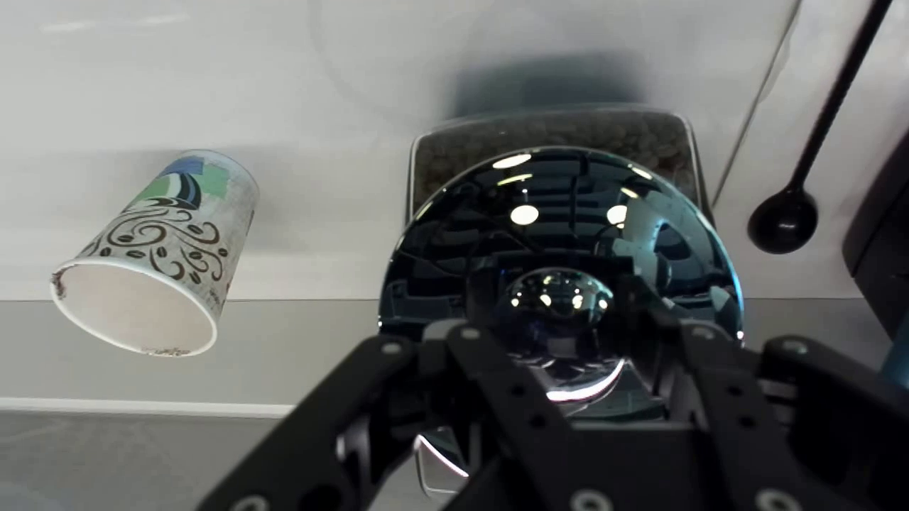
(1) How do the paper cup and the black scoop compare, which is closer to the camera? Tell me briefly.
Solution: The paper cup is in front.
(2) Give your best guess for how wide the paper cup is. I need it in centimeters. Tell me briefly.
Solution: Something like 8.0 centimetres.
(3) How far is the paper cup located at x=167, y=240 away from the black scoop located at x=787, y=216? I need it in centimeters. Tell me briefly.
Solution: Straight line: 37.7 centimetres.
